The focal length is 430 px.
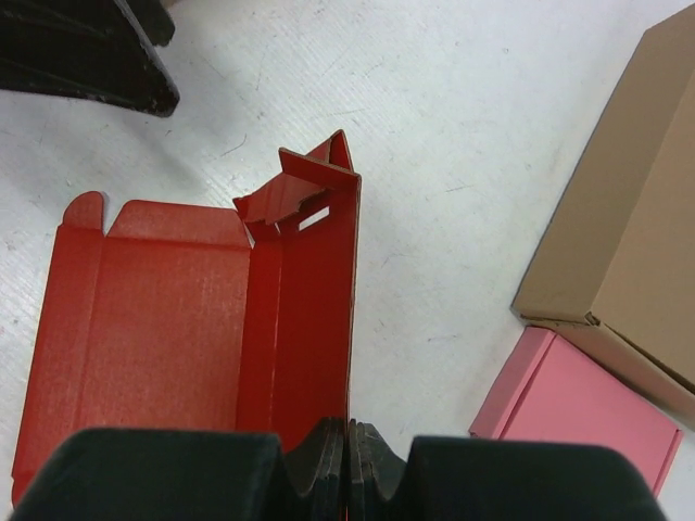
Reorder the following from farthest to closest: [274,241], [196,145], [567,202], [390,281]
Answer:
[567,202] > [390,281] > [196,145] > [274,241]

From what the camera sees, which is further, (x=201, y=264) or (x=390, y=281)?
(x=390, y=281)

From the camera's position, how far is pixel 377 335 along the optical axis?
0.254m

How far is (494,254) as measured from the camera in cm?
27.6

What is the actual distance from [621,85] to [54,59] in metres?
0.335

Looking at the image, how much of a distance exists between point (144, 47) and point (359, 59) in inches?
5.89

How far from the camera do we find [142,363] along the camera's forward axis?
0.219 meters

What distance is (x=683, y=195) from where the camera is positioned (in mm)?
235

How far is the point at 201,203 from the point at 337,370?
14.3 centimetres

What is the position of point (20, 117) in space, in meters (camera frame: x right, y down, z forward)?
(-0.165, -0.072, 0.215)

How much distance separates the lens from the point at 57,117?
21.9cm

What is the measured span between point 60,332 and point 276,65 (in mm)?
186

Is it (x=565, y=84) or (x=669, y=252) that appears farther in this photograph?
(x=565, y=84)

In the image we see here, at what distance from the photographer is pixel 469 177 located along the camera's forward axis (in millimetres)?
275

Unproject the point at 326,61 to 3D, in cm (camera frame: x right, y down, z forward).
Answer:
(-1.1, -11.9, 25.6)

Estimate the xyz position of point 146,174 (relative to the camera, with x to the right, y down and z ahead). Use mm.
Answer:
(-107, -46, 228)

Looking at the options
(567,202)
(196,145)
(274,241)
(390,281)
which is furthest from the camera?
(567,202)

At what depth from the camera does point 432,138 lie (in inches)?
10.65

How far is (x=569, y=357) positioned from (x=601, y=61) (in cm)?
21.7

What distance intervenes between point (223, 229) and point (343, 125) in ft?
0.311

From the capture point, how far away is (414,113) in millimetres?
268

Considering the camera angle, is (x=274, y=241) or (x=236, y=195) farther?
(x=236, y=195)

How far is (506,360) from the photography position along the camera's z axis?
0.891ft
